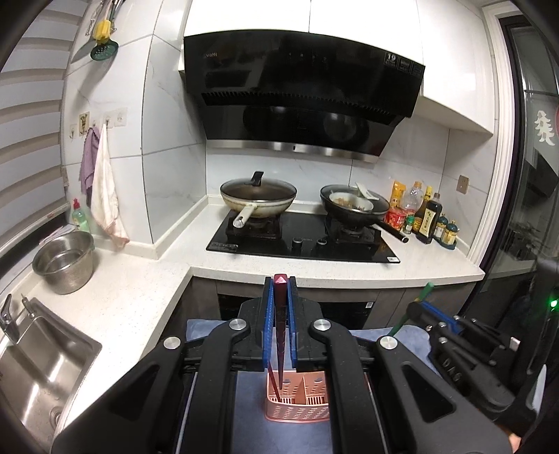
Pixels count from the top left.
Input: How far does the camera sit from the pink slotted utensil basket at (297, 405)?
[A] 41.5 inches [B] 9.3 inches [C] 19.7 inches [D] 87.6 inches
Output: [B] 9.3 inches
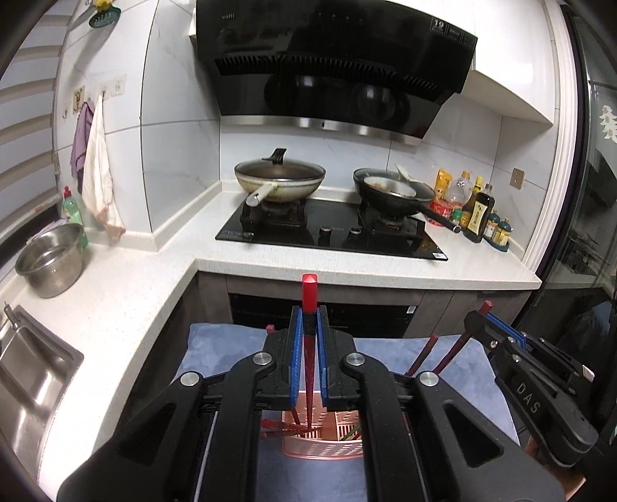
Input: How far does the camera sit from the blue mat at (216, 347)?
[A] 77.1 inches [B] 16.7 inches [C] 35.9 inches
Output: [B] 16.7 inches
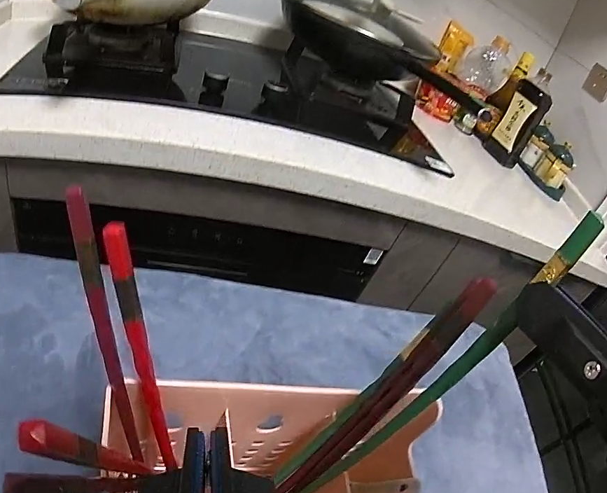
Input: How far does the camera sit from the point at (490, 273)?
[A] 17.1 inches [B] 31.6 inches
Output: [B] 31.6 inches
